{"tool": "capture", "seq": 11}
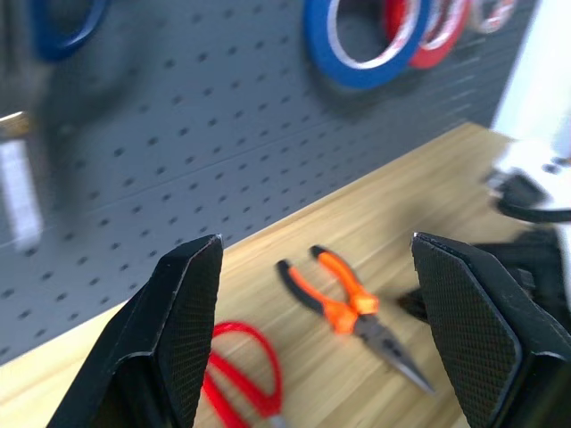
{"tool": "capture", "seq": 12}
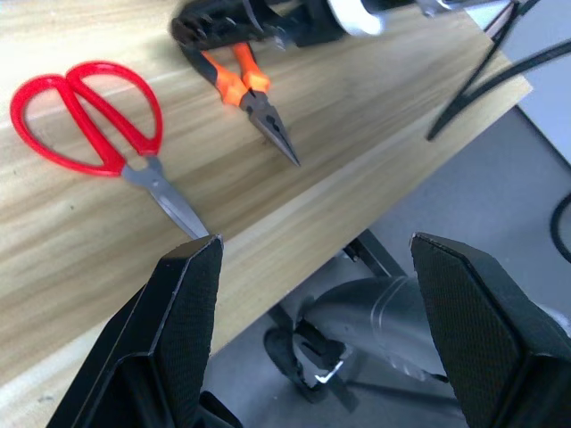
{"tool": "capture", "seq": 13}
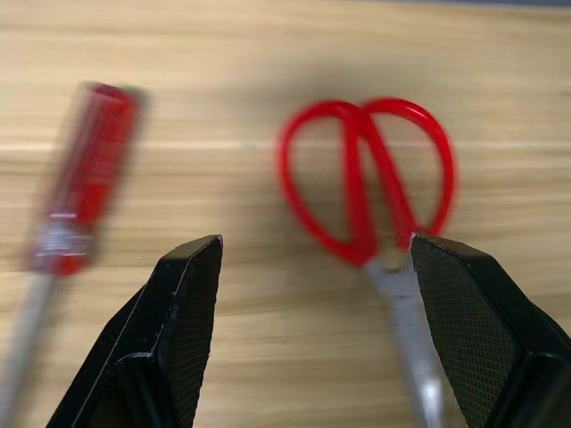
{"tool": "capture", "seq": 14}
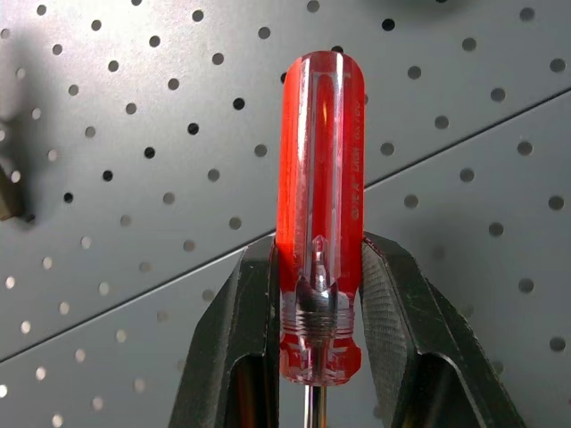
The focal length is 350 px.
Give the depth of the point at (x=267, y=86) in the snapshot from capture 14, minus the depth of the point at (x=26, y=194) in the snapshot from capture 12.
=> -3.5 cm
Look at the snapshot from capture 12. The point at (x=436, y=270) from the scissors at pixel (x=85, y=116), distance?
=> roughly 23.2 cm
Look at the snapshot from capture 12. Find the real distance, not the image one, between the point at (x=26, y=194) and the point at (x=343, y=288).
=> roughly 37.6 cm
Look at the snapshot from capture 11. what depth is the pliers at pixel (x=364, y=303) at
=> roughly 27.8 cm
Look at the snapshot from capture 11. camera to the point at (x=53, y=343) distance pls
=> roughly 26.8 cm
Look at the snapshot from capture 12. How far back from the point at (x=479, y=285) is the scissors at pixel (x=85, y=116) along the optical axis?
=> roughly 15.7 cm
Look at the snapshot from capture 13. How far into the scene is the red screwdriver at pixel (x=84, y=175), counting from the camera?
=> roughly 15.2 cm
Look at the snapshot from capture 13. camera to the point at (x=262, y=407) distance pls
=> roughly 12.4 cm
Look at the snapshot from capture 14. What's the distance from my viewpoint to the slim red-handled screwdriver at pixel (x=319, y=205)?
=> roughly 9.3 cm
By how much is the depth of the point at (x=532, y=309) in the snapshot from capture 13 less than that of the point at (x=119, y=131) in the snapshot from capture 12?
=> 17.3 cm
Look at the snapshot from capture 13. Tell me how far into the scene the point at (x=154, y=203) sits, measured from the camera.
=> roughly 15.6 cm
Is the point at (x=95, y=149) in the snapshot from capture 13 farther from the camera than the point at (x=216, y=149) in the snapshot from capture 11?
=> no
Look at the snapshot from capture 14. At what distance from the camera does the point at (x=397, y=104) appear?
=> roughly 15.3 cm
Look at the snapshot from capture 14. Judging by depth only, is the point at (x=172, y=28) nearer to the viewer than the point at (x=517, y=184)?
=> no
